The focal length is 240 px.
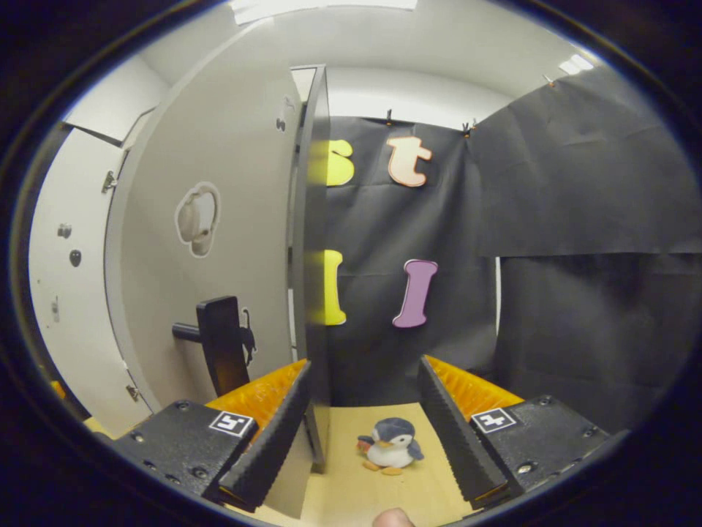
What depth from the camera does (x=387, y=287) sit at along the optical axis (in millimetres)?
931

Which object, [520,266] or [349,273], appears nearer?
[520,266]

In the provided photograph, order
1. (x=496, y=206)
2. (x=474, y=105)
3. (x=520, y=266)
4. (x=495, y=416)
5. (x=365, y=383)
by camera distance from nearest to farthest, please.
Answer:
(x=495, y=416) < (x=520, y=266) < (x=496, y=206) < (x=365, y=383) < (x=474, y=105)

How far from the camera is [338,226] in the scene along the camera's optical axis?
3.036 feet

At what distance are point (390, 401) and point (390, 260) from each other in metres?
0.746

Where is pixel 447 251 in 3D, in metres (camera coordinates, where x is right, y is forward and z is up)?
(0.413, 0.937, 0.060)

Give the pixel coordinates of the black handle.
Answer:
(224, 351)

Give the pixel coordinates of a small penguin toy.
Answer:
(391,446)

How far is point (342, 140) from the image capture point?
909 millimetres

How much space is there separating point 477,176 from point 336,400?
1.356 meters

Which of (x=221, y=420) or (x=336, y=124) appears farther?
(x=336, y=124)

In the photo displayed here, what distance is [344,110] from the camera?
96.5 centimetres

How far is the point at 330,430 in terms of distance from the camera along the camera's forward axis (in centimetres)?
61.8

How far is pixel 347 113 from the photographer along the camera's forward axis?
37.95 inches

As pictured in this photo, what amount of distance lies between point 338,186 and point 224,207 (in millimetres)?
817

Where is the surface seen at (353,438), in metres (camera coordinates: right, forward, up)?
(0.002, 0.575, -0.659)

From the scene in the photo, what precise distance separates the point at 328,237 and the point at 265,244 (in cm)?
67.6

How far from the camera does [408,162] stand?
0.933 m

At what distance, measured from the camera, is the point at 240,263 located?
0.661 feet
